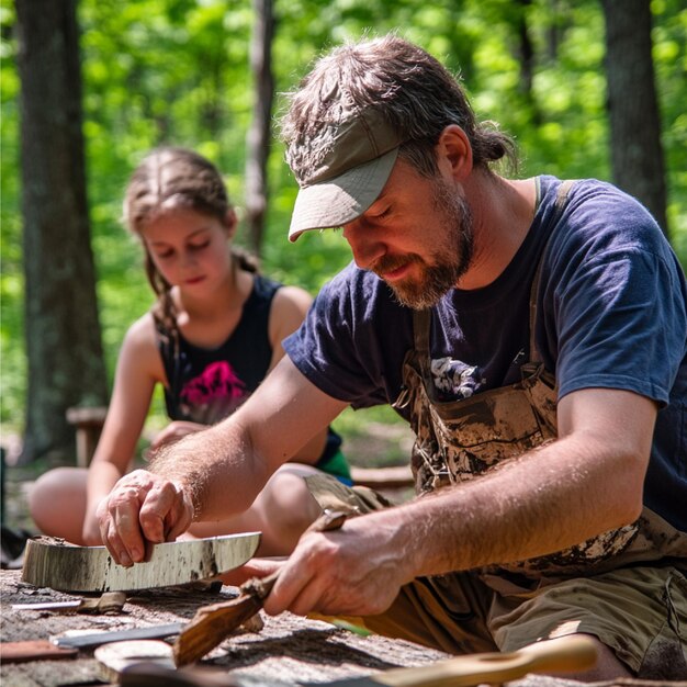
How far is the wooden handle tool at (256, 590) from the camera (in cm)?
144.0
